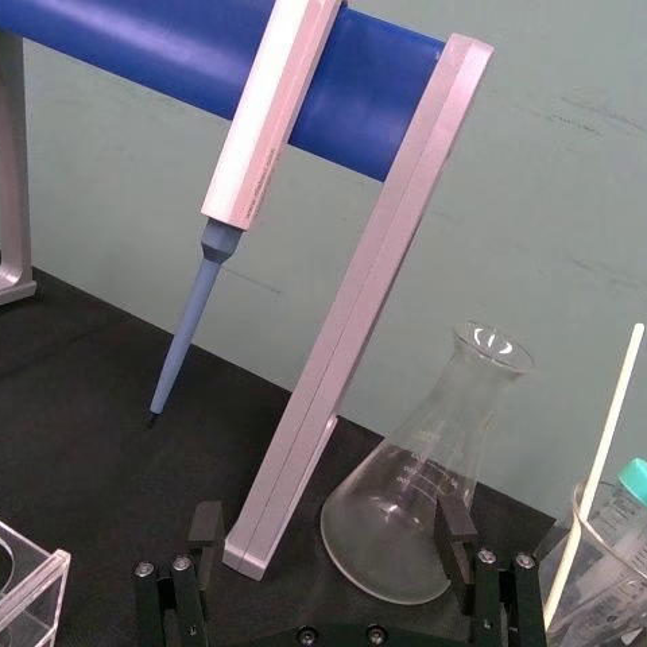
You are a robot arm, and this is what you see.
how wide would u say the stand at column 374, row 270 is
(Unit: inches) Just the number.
0.9

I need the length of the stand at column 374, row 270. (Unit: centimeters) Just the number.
27.9

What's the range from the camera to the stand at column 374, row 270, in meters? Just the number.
0.245

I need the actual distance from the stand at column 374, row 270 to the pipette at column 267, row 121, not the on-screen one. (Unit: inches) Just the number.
3.2

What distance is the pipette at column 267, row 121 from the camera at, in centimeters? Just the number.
22.6

